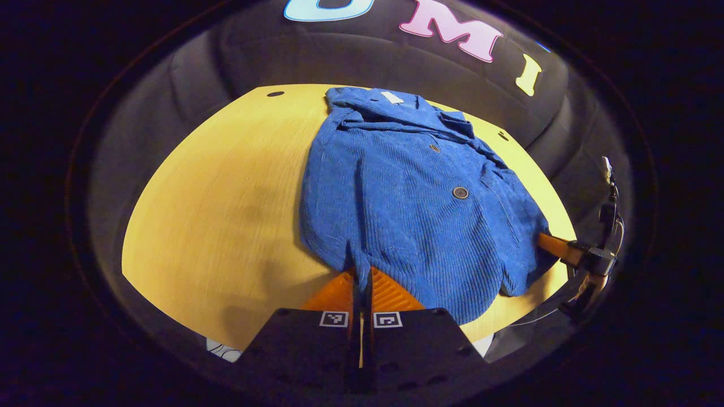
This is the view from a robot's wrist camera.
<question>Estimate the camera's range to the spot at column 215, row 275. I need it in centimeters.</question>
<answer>12 centimeters</answer>
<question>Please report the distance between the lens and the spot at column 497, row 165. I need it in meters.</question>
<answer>0.29 meters</answer>
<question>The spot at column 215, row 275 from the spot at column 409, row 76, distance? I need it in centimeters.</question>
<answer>73 centimeters</answer>
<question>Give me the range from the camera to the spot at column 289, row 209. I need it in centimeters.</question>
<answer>18 centimeters</answer>
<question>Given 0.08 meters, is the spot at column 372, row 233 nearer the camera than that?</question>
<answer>no</answer>
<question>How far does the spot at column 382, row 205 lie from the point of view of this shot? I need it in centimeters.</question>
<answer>19 centimeters</answer>
